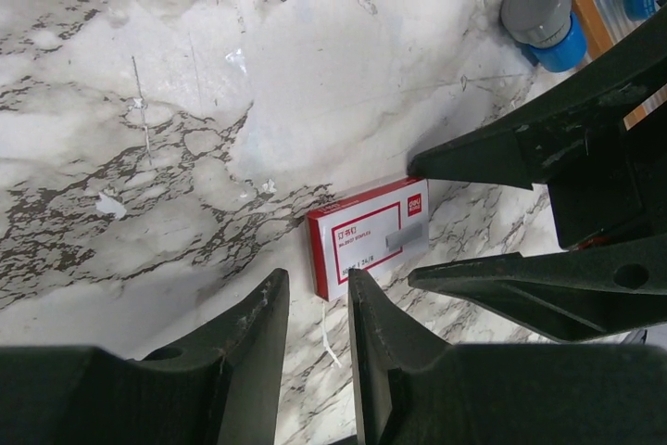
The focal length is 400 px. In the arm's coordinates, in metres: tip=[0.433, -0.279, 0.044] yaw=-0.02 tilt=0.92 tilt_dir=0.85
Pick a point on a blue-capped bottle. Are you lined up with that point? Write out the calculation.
Blue-capped bottle: at (539, 20)
Where the gripper would land, going straight down: (283, 262)
Offset right in the image ≈ 0.146 m
Offset up in the image ≈ 0.113 m
Image right, in the arm's axes = (cos(yaw), sin(yaw)) = (cos(-0.02), sin(-0.02)) = (1.000, -0.020)
Image up, in the arm's axes = (-sin(yaw), cos(yaw)) = (0.020, 1.000)
Move = offset right × image right + offset up × image up = 0.146 × (1.000, -0.020) + 0.113 × (0.020, 1.000) = (0.148, 0.110) m
Target = tip + move = (0.433, -0.279) + (0.148, 0.110) = (0.581, -0.169) m
Length of the move = √(0.148² + 0.110²) = 0.184 m
Lined up (within 0.02 m)? 0.184 ≥ 0.02, so no
